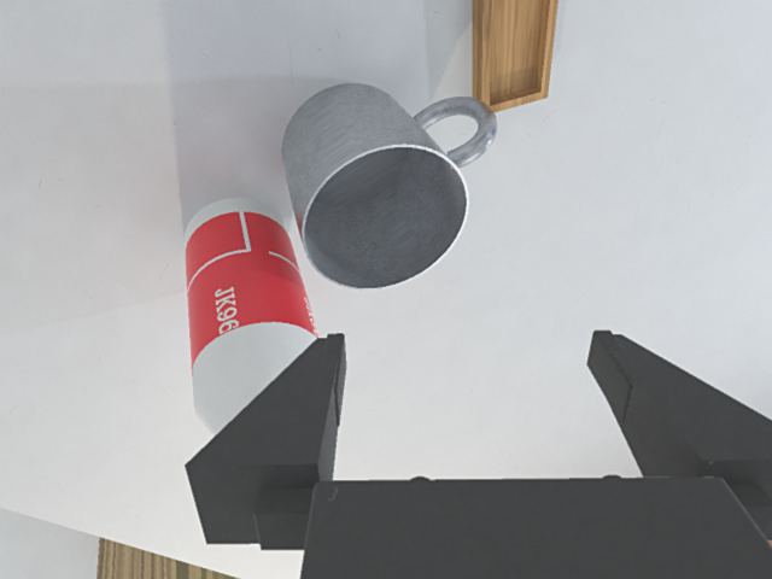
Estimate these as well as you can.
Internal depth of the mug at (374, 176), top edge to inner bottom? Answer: 7.5 cm
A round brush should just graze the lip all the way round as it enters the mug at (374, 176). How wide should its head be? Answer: 8.4 cm
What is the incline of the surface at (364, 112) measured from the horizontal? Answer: 87 deg
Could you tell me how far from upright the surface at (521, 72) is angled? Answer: 90 deg
